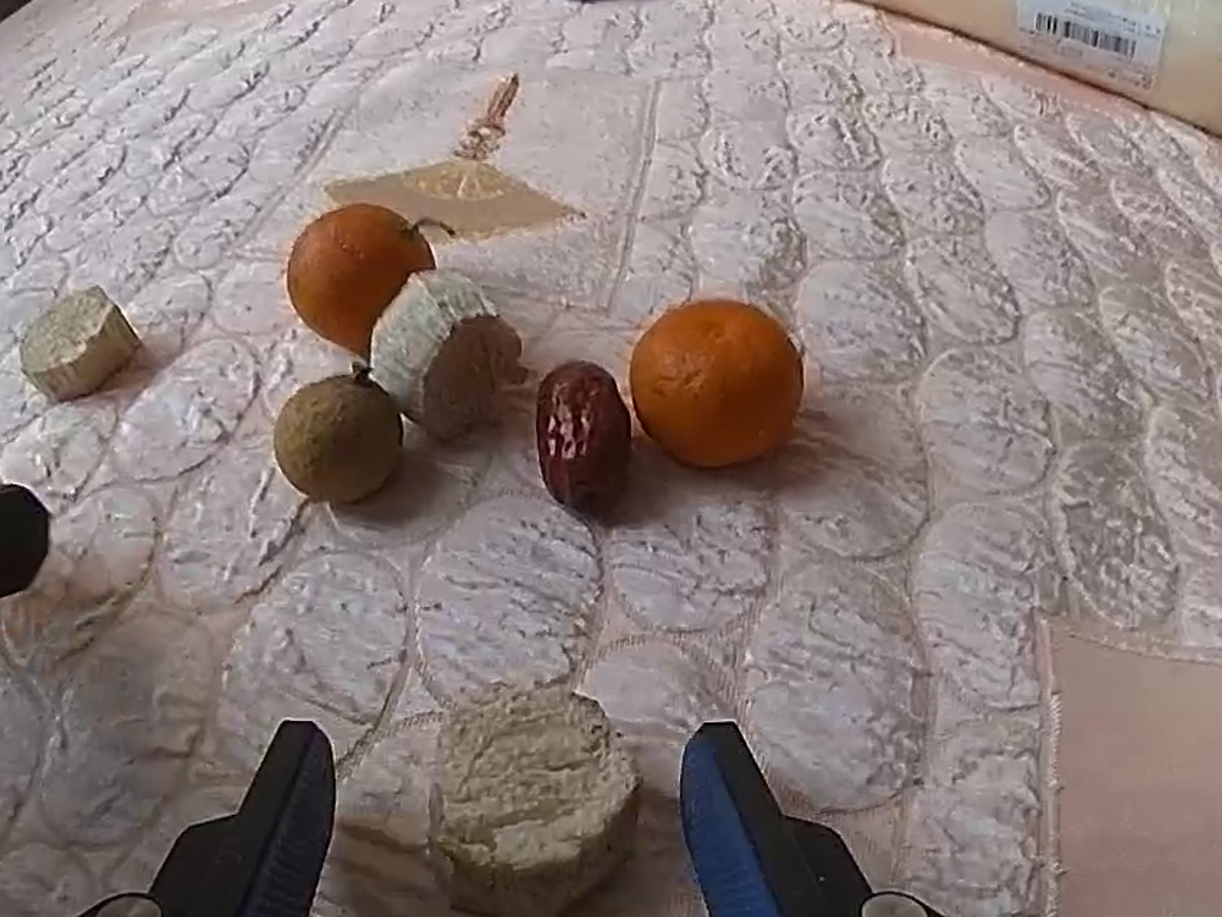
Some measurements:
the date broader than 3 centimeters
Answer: no
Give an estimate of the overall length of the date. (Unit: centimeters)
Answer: 2.7 centimeters
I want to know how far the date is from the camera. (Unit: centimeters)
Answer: 15.6 centimeters
